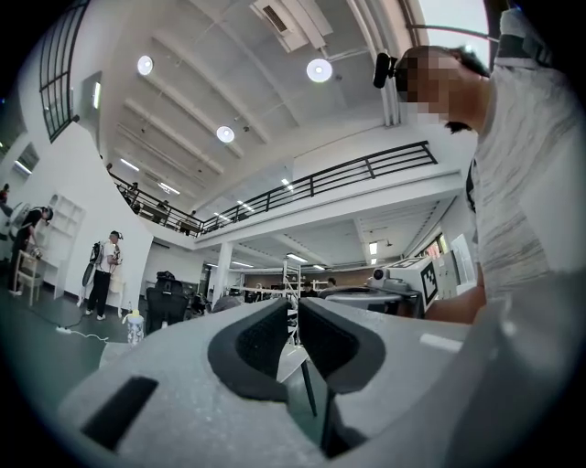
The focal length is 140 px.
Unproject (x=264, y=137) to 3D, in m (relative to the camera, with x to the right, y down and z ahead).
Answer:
(-1.043, -3.368, 4.404)

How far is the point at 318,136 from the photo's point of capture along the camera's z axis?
3.78 m

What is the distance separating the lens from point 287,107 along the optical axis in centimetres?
353.2

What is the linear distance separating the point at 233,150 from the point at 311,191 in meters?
4.12

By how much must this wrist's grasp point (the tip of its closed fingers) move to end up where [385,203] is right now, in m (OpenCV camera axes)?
(1.485, -0.487, 1.865)

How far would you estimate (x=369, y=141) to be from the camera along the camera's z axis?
9.531 feet

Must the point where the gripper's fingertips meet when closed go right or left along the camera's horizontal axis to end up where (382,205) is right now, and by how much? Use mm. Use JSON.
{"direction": "right", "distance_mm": 1440}

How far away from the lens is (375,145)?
108.15 inches

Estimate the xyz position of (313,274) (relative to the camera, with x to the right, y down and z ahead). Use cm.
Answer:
(98.4, 213.7, 633.9)

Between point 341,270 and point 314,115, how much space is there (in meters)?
6.00

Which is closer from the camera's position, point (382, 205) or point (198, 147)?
point (382, 205)

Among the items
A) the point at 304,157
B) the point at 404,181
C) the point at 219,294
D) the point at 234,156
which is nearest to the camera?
the point at 404,181

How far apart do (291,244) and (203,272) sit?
180.28 inches

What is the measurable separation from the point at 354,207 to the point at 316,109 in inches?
147.10

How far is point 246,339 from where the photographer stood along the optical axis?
60 millimetres

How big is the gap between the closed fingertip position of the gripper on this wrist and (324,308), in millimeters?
34

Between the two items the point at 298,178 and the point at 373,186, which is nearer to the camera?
the point at 373,186

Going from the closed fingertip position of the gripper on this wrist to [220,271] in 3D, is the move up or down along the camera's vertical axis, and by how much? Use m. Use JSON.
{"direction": "down", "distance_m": 1.115}

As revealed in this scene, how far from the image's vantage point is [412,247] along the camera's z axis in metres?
4.39

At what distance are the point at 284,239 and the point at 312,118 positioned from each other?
4144 mm

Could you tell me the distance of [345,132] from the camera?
335.4 centimetres

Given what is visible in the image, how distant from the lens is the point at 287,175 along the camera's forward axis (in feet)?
14.87

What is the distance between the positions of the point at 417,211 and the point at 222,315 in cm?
403.3

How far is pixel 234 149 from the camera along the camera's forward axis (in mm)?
4818

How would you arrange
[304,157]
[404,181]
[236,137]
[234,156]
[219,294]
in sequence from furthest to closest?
[234,156], [236,137], [304,157], [219,294], [404,181]

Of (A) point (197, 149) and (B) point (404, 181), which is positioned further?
(A) point (197, 149)

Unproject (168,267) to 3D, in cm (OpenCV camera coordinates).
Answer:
(-503.3, 151.5, 433.2)
